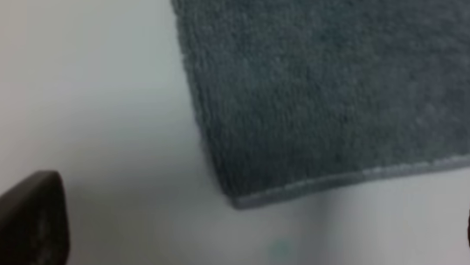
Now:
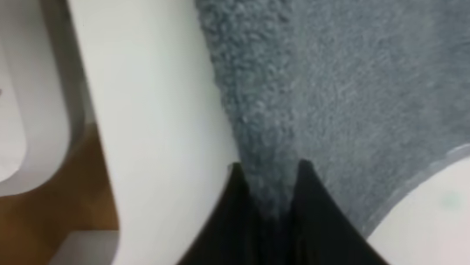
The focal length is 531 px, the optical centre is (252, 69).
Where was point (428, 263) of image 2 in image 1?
out of view
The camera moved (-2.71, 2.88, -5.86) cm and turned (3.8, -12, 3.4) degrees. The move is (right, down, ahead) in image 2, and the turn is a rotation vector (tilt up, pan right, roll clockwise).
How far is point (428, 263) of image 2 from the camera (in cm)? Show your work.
Same point in image 1: out of view, so can't triangulate
Estimated depth ≈ 26.4 cm
